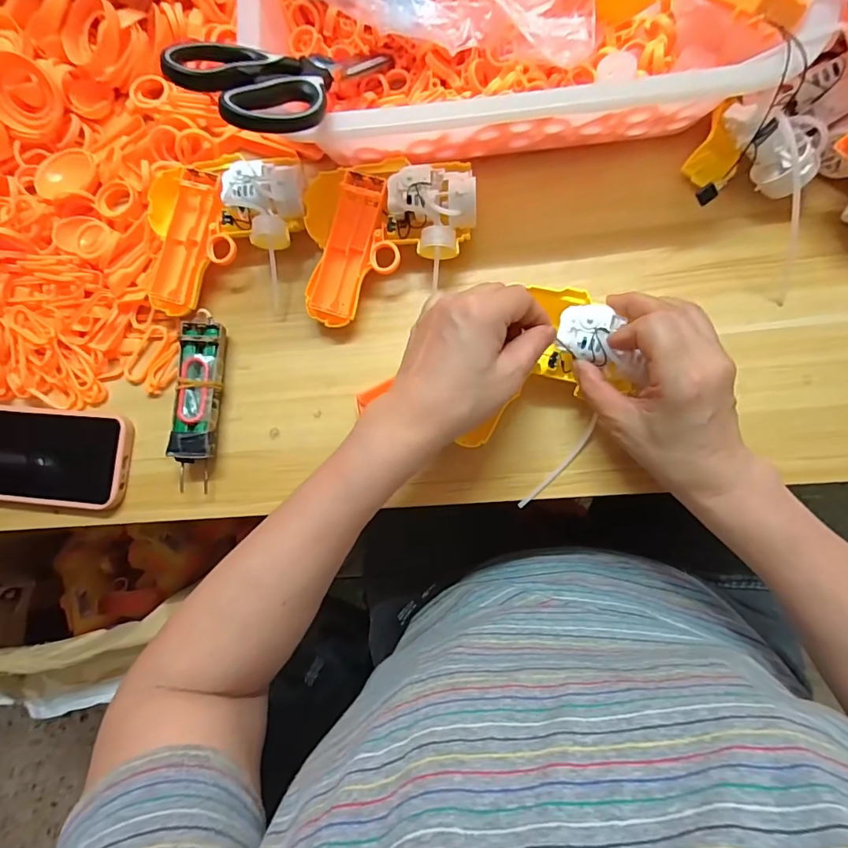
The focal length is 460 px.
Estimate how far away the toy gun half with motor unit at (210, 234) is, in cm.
37.3
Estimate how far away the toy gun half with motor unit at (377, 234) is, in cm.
36.1
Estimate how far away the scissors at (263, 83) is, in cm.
31.8
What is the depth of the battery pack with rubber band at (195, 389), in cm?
37.5
